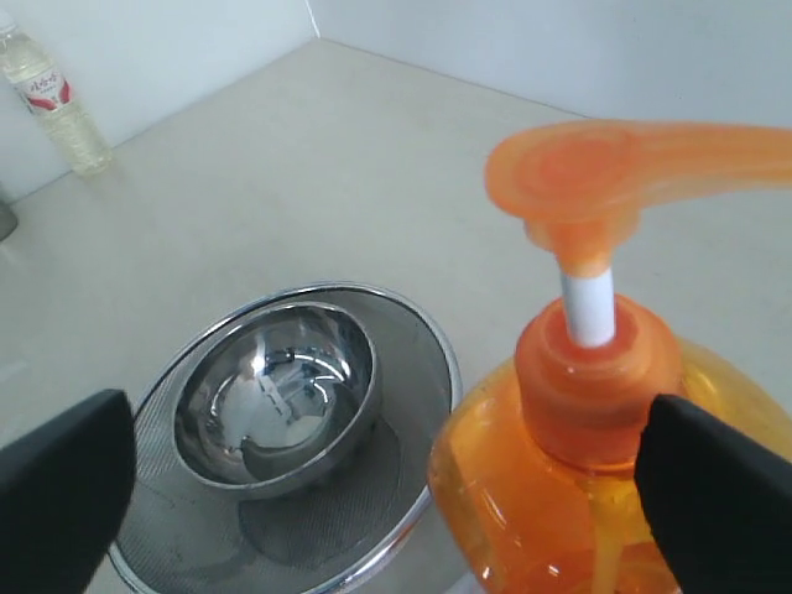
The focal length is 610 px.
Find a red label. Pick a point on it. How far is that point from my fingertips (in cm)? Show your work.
Where the fingertips would meet: at (391, 433), depth ≈ 12.0 cm
Red label: at (57, 99), depth ≈ 81.3 cm
Ahead = object depth - fingertip depth = 81.3 - 12.0 = 69.3 cm
Right of the fingertips ≈ -44.4 cm
Down from the fingertips ≈ -25.9 cm
Straight-line distance = √(ahead² + right² + down²) = √(69.3² + (-44.4)² + (-25.9)²) = 86.3 cm
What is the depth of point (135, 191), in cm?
83.7
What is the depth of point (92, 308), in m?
0.647
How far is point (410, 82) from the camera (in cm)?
88.4
